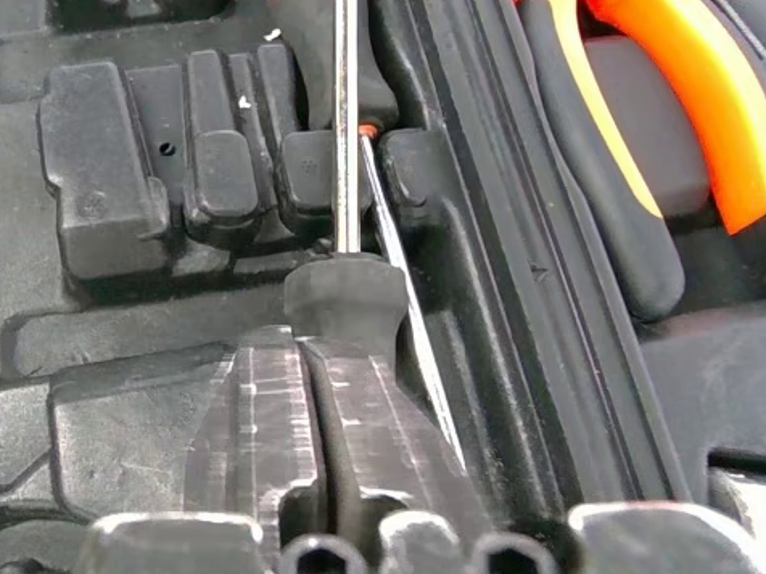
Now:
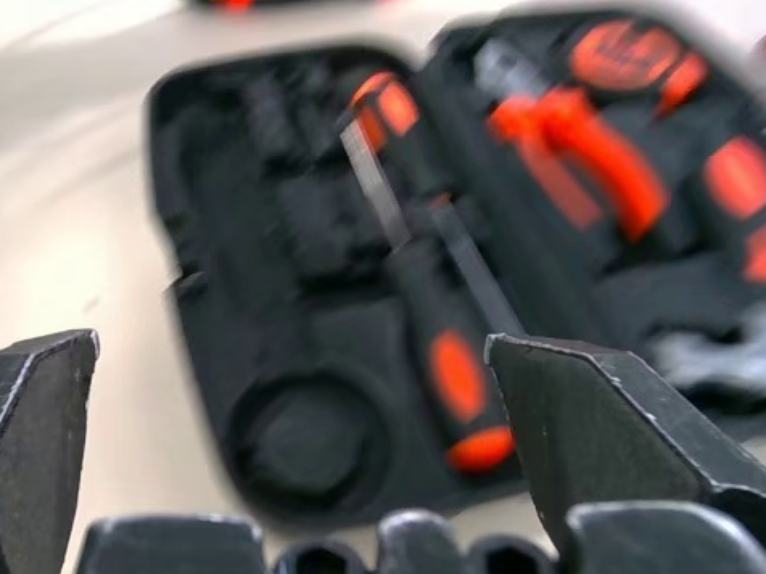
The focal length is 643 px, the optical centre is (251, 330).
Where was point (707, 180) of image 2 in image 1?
out of view
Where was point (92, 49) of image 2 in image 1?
out of view
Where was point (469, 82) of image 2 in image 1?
out of view
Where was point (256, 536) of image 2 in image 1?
on the gripper
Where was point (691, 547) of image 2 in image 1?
on the gripper
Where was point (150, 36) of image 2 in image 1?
out of view
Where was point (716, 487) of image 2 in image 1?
on the gripper
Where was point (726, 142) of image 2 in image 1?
out of view
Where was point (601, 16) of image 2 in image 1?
out of view
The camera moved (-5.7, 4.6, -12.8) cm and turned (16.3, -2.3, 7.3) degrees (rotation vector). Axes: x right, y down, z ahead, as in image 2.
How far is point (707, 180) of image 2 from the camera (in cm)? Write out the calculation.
Same point in image 1: out of view, so can't triangulate
Estimated depth ~ 27.0 cm
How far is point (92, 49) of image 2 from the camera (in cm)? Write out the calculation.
Same point in image 1: out of view, so can't triangulate
Estimated depth ~ 39.6 cm
